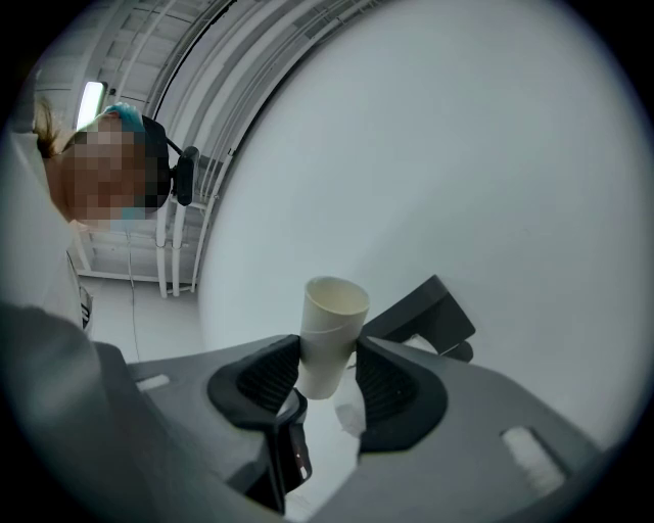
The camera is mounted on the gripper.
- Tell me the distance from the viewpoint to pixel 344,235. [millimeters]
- Its depth is about 324 mm.
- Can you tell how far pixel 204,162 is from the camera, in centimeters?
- 101.1 cm from the camera.
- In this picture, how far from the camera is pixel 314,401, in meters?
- It's about 0.331 m away.
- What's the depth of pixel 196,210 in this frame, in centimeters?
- About 153.9 cm.
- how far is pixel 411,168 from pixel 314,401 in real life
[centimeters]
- It's about 59.4 cm.
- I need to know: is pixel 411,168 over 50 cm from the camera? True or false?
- false
